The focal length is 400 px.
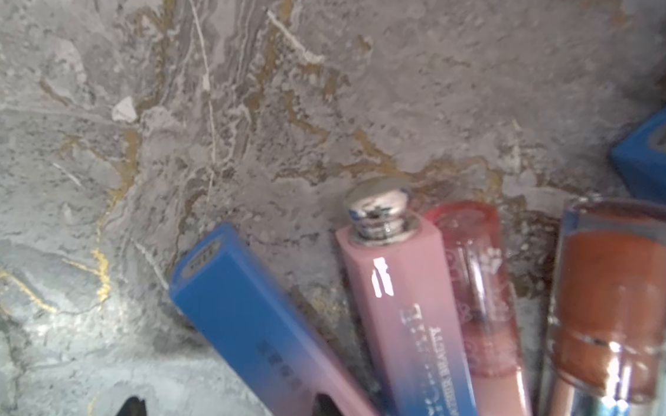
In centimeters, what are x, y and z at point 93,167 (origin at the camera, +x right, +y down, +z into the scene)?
(-6.2, -1.0, 9.2)

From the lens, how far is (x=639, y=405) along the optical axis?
0.13 m

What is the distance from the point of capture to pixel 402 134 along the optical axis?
112 millimetres

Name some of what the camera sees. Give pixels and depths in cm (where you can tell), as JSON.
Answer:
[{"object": "brown gloss", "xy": [614, 298], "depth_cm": 11.8}, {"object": "clear pink tube", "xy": [486, 322]}, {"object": "pink-and-blue stick", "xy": [410, 346], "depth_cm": 10.7}]

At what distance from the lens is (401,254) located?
0.322ft

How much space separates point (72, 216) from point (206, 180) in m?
0.04

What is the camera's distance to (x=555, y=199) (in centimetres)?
12.9

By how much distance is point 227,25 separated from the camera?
3.64 inches

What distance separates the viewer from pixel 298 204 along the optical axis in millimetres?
109

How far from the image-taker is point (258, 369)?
0.10 m

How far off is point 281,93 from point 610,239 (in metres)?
0.09

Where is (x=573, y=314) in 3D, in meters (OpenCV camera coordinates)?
(0.059, 0.025, 0.122)

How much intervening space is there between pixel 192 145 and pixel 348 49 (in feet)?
0.15

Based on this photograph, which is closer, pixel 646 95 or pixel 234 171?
pixel 234 171

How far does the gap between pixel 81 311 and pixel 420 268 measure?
92 millimetres

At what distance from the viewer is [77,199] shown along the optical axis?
93 millimetres
